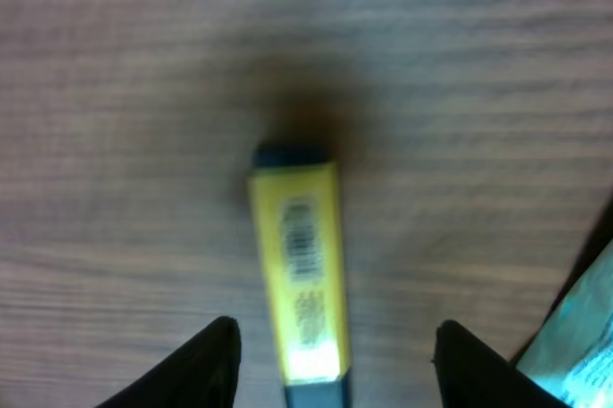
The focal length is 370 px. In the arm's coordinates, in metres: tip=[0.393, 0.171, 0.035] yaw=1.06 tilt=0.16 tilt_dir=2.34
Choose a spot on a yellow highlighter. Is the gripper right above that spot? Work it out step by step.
Yellow highlighter: pixel (294, 188)
Going straight down, the gripper lands at: (337, 298)
Gap right in the image ~ -0.013 m
Gap up in the image ~ 0.035 m
Image right, in the arm's axes = (cos(yaw), sin(yaw)) = (cos(1.06), sin(1.06)) = (0.489, 0.872)
Image up, in the arm's axes = (-sin(yaw), cos(yaw)) = (-0.872, 0.489)
Move = gap right * image right + gap up * image up = -0.013 * (0.489, 0.872) + 0.035 * (-0.872, 0.489) = (-0.037, 0.006) m
Goal = tip + move = (0.393, 0.171) + (-0.037, 0.006) = (0.356, 0.177) m
Length of the move = sqrt((-0.037)**2 + 0.006**2) = 0.037 m
Lined up (within 0.02 m)? 0.037 >= 0.02, so no
